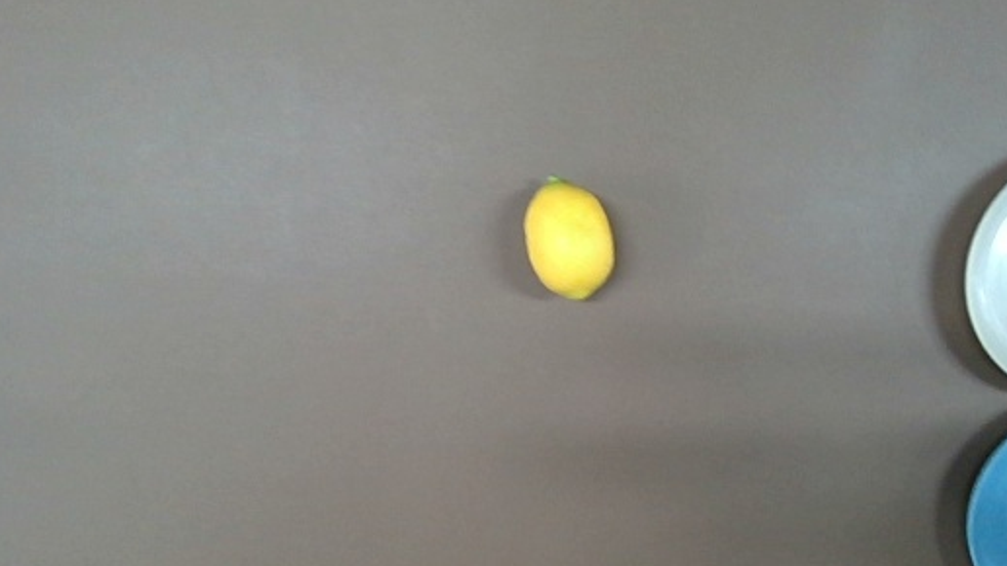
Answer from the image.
How wide does the hand have to open to take the lemon? I need it in mm. Answer in a sentence.

A gripper closing on the lemon needs an opening of about 63mm.

What's the distance from my viewpoint to the lemon? I need it in mm. Answer in a sentence.

Relative to the camera, the lemon sits at a depth of 547mm.

